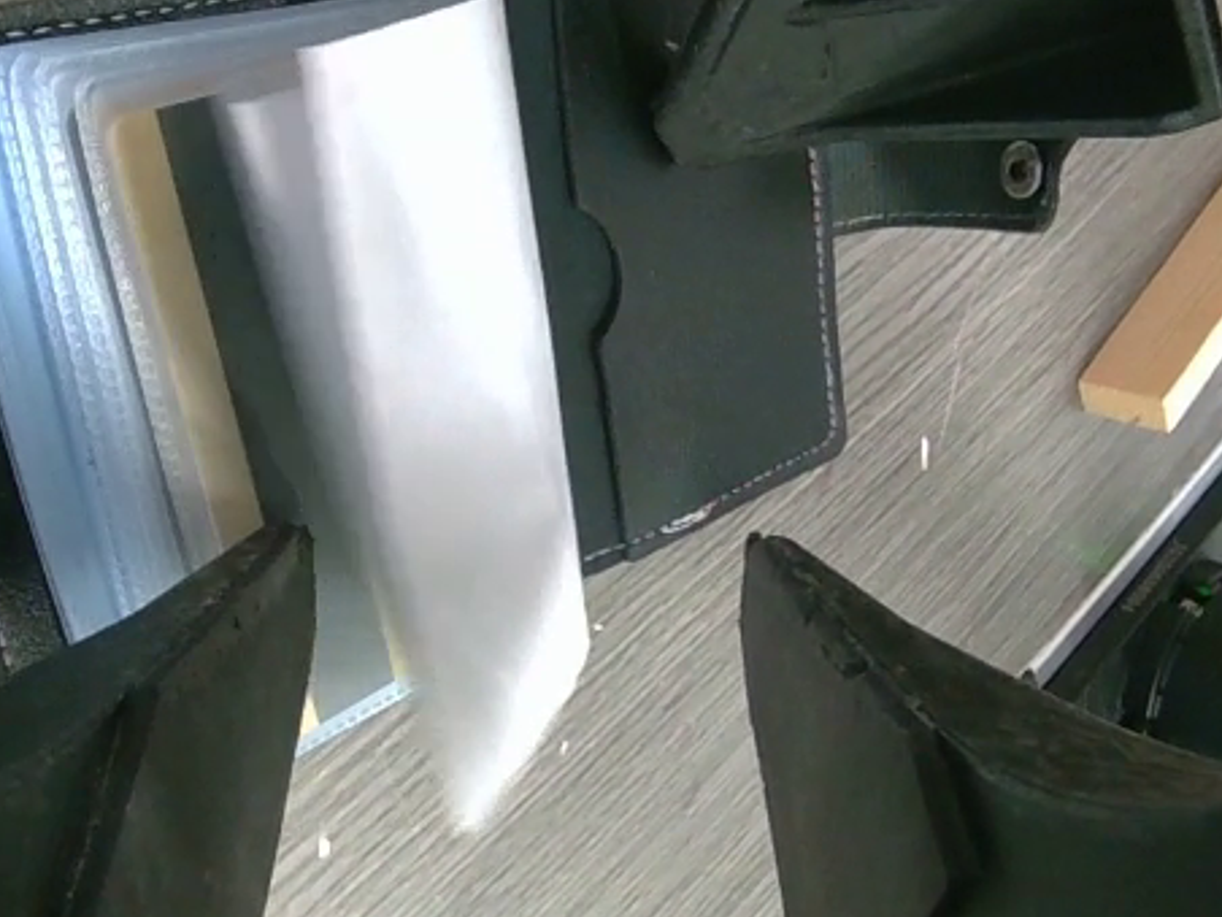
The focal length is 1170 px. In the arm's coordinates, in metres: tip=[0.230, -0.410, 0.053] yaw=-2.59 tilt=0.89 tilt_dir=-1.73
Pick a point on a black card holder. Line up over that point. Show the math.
Black card holder: pixel (688, 252)
Spot straight below the gripper: (442, 512)
Offset right in the picture ≈ 0.054 m
Offset up in the picture ≈ 0.032 m
Picture right, in the arm's axes = (cos(yaw), sin(yaw)) = (cos(-2.59), sin(-2.59)) = (-0.852, -0.524)
Picture up, in the arm's axes = (-sin(yaw), cos(yaw)) = (0.524, -0.852)
Move = offset right * picture right + offset up * picture up = 0.054 * (-0.852, -0.524) + 0.032 * (0.524, -0.852) = (-0.029, -0.056) m
New position = tip + move = (0.230, -0.410) + (-0.029, -0.056) = (0.201, -0.466) m
Length of the move = sqrt((-0.029)^2 + (-0.056)^2) = 0.063 m
Lined up before moving (within 0.02 m)? 0.063 >= 0.02, so no
